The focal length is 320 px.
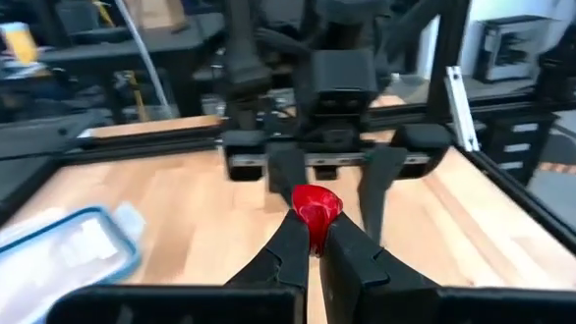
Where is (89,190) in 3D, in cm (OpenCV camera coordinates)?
(-32.2, 4.7, 50.9)

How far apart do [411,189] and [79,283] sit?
43.1 centimetres

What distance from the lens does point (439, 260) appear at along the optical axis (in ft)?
1.120

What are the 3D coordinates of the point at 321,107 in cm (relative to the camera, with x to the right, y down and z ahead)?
(2.5, -4.1, 23.9)

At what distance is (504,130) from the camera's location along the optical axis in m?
0.617

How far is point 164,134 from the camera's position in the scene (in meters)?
0.638

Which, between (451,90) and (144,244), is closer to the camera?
(144,244)

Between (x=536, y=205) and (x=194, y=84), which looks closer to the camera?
(x=536, y=205)

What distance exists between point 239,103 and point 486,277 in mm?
437

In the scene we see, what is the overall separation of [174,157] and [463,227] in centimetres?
47.4

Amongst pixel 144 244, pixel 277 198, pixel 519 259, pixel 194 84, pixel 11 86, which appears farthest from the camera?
pixel 11 86

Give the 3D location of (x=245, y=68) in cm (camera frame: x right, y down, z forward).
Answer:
(-6.9, -15.1, 51.4)

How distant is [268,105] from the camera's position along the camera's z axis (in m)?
0.623

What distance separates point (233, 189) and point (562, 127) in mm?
2610

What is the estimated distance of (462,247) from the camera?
0.354m

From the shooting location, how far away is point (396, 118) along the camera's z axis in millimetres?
623

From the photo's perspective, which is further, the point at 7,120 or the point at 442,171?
the point at 7,120

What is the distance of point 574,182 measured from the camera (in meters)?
1.682

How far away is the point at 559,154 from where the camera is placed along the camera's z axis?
191.3 cm

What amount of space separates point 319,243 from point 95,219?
1.454 ft

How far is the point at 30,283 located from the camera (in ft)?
1.145

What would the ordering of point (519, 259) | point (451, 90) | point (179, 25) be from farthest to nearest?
point (179, 25)
point (451, 90)
point (519, 259)

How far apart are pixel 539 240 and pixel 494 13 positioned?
3.308 m
